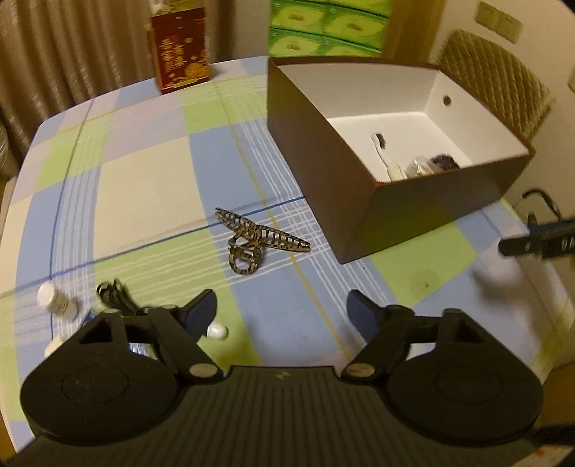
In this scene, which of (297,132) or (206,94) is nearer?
(297,132)

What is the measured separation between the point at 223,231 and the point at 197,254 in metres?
0.04

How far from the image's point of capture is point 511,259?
27.6 centimetres

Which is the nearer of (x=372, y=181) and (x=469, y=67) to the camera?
(x=372, y=181)

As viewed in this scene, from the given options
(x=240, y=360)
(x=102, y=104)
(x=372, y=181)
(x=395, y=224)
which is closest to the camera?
(x=372, y=181)

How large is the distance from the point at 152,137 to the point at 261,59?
0.36 m

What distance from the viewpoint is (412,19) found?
59.4cm

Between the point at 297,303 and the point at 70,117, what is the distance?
1.949 feet

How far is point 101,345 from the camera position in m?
0.06

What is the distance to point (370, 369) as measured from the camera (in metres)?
0.06

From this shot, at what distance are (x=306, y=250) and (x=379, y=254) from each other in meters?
0.08

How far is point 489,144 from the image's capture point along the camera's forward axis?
33.4cm

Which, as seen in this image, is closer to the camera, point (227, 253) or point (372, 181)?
point (372, 181)

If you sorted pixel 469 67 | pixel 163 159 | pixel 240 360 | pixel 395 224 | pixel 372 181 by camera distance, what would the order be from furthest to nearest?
pixel 469 67, pixel 163 159, pixel 395 224, pixel 240 360, pixel 372 181

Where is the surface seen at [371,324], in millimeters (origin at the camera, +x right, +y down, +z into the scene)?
(39, 41, 108)

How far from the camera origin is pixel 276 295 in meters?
0.25

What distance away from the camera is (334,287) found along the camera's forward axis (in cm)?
25.3

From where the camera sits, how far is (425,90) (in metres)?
0.41

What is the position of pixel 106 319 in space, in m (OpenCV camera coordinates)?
(-0.064, 0.033, 0.079)

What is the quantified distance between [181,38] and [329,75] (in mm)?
278

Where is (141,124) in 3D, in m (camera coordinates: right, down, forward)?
(-0.240, -0.180, 0.388)

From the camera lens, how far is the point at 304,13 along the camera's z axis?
1.449ft

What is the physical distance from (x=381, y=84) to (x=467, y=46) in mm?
577
